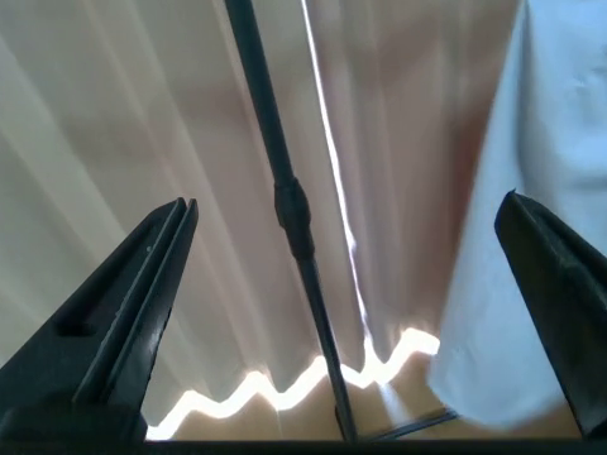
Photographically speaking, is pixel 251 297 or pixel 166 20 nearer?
pixel 166 20

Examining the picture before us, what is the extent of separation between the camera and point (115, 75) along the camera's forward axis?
0.580m

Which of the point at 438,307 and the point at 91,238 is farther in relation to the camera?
the point at 438,307

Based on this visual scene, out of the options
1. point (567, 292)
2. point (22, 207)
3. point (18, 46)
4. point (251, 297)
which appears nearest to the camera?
point (567, 292)

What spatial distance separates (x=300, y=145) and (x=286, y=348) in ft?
1.749

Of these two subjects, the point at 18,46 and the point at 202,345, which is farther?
the point at 202,345

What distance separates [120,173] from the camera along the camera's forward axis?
2.164ft

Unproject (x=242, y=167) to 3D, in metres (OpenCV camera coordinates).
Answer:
(-0.104, -0.102, 0.703)

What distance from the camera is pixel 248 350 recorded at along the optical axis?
1036 mm

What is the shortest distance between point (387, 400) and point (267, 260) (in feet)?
1.631

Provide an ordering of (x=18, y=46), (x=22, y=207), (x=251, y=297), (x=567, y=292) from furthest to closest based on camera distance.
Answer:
(x=251, y=297), (x=22, y=207), (x=18, y=46), (x=567, y=292)

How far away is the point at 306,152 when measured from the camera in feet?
2.270

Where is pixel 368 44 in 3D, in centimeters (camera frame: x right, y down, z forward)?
(9.8, -27.5, 61.9)

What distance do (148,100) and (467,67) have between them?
0.500 m

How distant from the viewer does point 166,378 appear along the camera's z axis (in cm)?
103.7

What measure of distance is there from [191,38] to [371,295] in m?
0.619

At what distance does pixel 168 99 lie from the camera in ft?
1.946

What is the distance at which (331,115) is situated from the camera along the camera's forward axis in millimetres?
650

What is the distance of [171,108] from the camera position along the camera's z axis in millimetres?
602

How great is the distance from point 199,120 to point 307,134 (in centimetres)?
17.0

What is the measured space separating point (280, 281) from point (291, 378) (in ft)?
1.101

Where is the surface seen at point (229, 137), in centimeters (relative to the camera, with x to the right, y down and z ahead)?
(-11.8, -14.5, 66.3)

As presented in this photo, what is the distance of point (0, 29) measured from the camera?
0.503 meters
